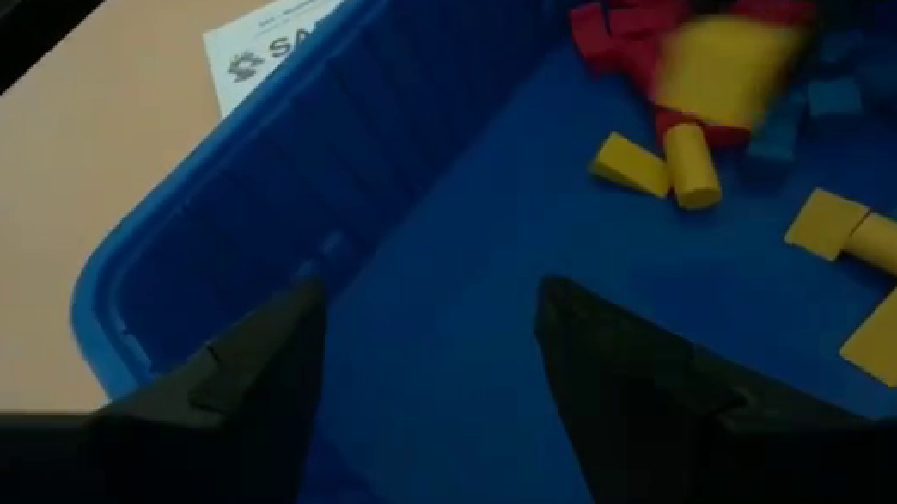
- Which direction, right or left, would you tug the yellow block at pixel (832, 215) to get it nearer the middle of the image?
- left
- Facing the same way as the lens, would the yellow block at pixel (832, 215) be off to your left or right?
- right
